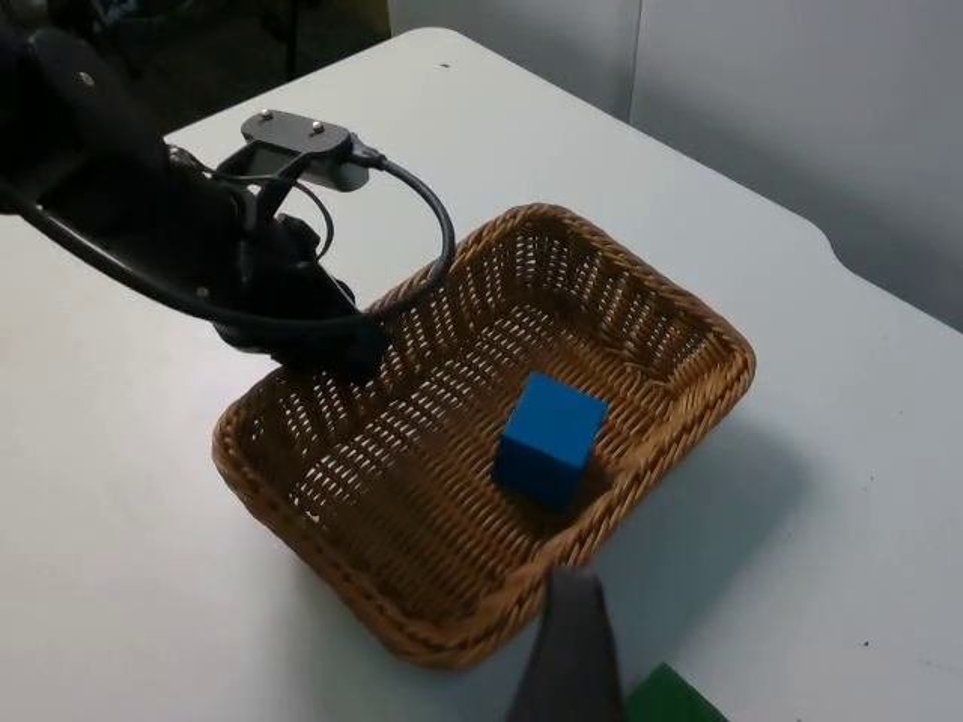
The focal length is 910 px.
Before I do anything, I need to know how wide the blue cube is.
[A] 2 in [B] 1 in
[A]
Taking depth into account, what's the distance between the basket at (661, 316) and the blue cube at (551, 435)?
[A] 1 in [B] 11 in [C] 3 in [D] 5 in
[D]
So how far away from us is the basket in this picture?
[A] 24 in [B] 12 in
[A]
